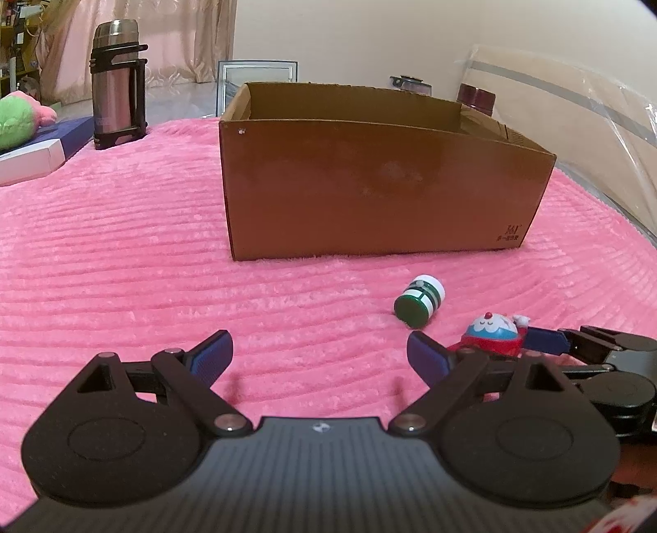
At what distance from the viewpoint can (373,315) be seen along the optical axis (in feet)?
0.740

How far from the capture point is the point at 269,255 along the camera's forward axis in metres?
0.269

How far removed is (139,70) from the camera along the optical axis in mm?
460

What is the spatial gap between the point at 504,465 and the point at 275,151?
215 millimetres

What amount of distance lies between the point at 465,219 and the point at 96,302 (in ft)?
1.125

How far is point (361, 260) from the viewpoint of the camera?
0.917ft

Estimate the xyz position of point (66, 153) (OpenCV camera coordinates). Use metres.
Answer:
(-0.522, -0.219, 0.440)

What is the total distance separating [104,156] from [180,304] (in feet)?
1.454

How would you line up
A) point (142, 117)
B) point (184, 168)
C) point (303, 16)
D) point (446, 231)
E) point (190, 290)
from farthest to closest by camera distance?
point (303, 16) > point (142, 117) > point (184, 168) > point (446, 231) > point (190, 290)

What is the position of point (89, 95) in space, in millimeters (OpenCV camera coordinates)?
(-1520, -1084, 1368)

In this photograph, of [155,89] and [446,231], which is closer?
[446,231]

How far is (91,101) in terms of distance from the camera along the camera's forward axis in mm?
1384

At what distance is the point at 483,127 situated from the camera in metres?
0.358

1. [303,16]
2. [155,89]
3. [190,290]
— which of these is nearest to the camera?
[190,290]

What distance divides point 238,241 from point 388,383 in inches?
6.49

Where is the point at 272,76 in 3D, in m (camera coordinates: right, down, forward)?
(-0.129, -0.489, 0.708)

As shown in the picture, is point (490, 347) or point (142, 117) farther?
point (142, 117)

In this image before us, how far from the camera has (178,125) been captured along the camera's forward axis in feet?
1.895

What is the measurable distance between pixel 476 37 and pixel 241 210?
5.960ft

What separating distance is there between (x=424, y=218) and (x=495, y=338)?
13.2 centimetres

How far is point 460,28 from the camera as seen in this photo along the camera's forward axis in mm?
1172

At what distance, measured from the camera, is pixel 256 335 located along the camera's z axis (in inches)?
7.98

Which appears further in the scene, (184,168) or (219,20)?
(219,20)
